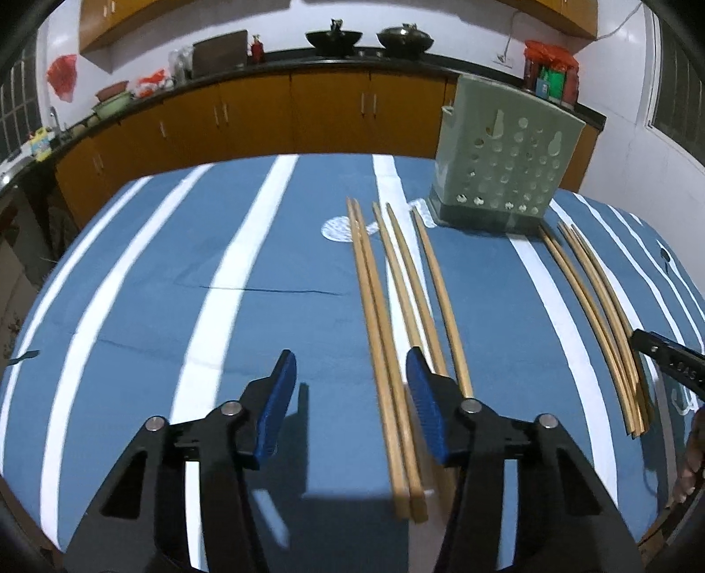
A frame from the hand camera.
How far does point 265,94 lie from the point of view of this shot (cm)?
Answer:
Approx. 106.4 centimetres
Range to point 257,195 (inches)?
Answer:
Approx. 11.1 inches
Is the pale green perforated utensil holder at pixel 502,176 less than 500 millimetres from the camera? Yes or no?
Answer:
Yes
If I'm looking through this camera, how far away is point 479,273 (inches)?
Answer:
Approx. 8.2 inches
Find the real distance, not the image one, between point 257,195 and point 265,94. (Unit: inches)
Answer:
Approx. 47.5 inches
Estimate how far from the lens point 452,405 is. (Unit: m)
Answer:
Approx. 0.078 metres
